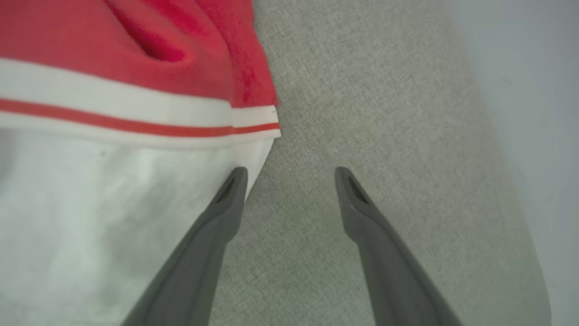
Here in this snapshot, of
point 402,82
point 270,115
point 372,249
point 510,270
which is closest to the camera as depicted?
point 372,249

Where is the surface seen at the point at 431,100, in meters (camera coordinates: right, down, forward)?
(0.108, -0.045, 0.164)

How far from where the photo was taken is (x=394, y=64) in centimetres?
15.2

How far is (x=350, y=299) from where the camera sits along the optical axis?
154 mm

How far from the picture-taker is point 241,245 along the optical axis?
131 millimetres

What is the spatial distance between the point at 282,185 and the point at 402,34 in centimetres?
13.7

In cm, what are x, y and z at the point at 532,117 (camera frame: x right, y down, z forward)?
(34.9, -6.2, 29.7)

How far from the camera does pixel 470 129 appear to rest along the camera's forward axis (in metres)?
0.180

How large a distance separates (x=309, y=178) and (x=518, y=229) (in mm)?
239

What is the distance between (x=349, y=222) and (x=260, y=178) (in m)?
0.062

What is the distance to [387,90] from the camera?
15.1 cm

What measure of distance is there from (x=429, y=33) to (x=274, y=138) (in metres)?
0.147

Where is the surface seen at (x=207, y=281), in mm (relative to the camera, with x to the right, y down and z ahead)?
(-24, 37, 66)

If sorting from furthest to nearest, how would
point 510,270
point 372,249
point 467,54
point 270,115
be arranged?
point 510,270
point 467,54
point 270,115
point 372,249

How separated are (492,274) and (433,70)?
199 millimetres

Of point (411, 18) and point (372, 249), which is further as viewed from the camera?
point (411, 18)

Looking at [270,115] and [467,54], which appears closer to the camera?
[270,115]

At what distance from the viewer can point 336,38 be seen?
0.138 meters

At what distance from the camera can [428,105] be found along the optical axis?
163 mm

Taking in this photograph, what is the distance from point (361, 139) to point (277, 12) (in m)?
0.092

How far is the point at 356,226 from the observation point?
8.1 cm

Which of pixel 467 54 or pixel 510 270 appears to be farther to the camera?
pixel 510 270

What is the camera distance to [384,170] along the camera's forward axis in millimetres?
153
